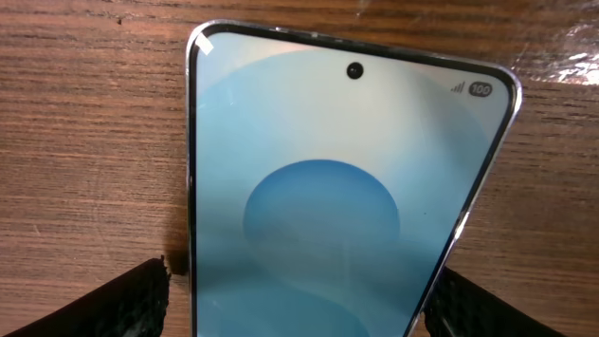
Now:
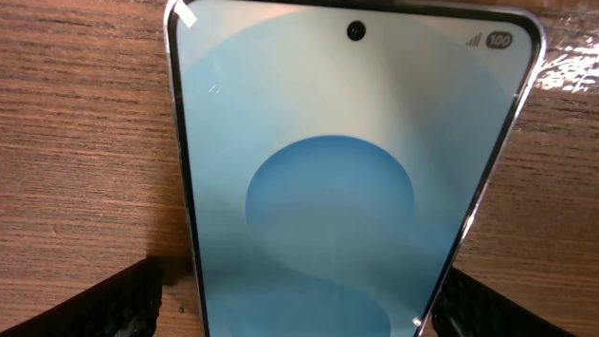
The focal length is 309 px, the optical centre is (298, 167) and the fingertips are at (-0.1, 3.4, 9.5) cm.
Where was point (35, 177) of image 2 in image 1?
[18, 180]
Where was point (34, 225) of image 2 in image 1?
[20, 225]
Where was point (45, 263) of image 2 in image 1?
[33, 262]
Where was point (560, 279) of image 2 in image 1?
[537, 274]
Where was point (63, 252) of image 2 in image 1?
[48, 251]
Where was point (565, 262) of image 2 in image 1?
[539, 255]
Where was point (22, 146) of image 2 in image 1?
[5, 151]
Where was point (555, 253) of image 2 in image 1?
[528, 246]
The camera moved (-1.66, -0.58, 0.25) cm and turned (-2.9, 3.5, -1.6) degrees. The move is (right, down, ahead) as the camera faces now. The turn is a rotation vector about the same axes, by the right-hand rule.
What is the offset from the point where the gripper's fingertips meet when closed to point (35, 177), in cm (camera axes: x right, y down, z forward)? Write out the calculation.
In image 1: (18, 180)
Lens distortion: small
Corrected for the turn = (18, 180) rotated by (2.9, -3.5, 1.6) degrees = (-18, 156)
Disparity in x = -18 - 35 = -53 px
Pixels from centre = -18 - 298 = -316 px
Depth = (focal length * move right - pixels from centre * move ahead) / disparity = (309 * (-1.66) - (-316) * 0.25) / (-53) = (-512.94 - (-79)) / (-53) = -433.94 / (-53) = 8.2 cm
Right of the camera = (x - centre x) * depth / focal length = (35 - 298) * 8.2 / 309 = -7.0 cm
Down from the camera = (y - centre y) * depth / focal length = (177 - 167) * 8.2 / 309 = 0.3 cm
Offset = (right, down, depth) - fingertips = (-7.0, 0.3, 8.2) - (-0.1, 3.4, 9.5) = (-6.9, -3.1, -1.3) cm
Between the fingers? no
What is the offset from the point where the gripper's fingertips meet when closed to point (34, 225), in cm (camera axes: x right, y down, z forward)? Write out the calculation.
In image 1: (20, 225)
Lens distortion: small
Corrected for the turn = (20, 225) rotated by (2.9, -3.5, 1.6) degrees = (-15, 203)
Disparity in x = -15 - 34 = -49 px
Pixels from centre = -15 - 298 = -313 px
Depth = (focal length * move right - pixels from centre * move ahead) / disparity = (309 * (-1.66) - (-313) * 0.25) / (-49) = (-512.94 - (-78.25)) / (-49) = -434.69 / (-49) = 8.9 cm
Right of the camera = (x - centre x) * depth / focal length = (34 - 298) * 8.9 / 309 = -7.6 cm
Down from the camera = (y - centre y) * depth / focal length = (225 - 167) * 8.9 / 309 = 1.7 cm
Offset = (right, down, depth) - fingertips = (-7.6, 1.7, 8.9) - (-0.1, 3.4, 9.5) = (-7.5, -1.7, -0.6) cm
Between the fingers? no
